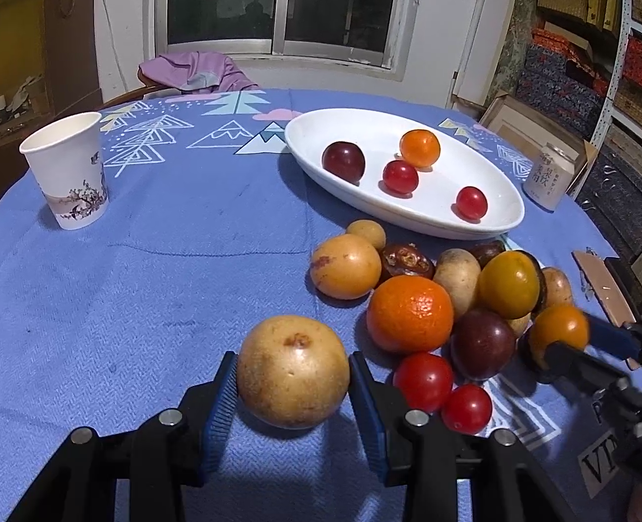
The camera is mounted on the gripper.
[INFO] range offset the paper cup at column 67, row 169 behind the tan round fruit at column 292, row 371: 0.06 meters.
[INFO] range to the spot at pixel column 485, row 110: 1.32 meters.
[INFO] z offset the purple cloth at column 193, row 70 from the spot at pixel column 413, row 106: 0.25 meters.
[INFO] the spot at pixel column 147, row 116 z distance from camera: 0.38 meters.
[INFO] the spot at pixel column 93, row 384 z-depth: 0.11 meters.
[INFO] the spot at pixel column 391, row 169 z distance from camera: 0.26 meters.
[INFO] the spot at pixel column 378, row 340 vs the spot at pixel column 330, row 498 farther: The spot at pixel column 378, row 340.
